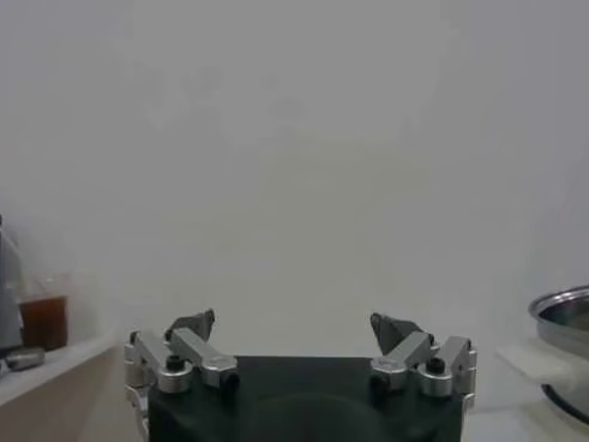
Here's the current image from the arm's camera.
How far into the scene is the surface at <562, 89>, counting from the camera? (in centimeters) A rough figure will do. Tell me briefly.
Looking through the camera, the surface at <562, 89> is about 67 cm away.
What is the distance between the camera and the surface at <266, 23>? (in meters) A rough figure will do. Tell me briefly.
The surface at <266, 23> lies at roughly 0.70 m from the camera.
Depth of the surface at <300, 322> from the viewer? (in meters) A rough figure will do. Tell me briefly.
The distance from the camera to the surface at <300, 322> is 0.69 m.
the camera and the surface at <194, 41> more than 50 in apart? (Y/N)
N
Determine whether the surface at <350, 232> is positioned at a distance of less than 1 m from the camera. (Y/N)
Y
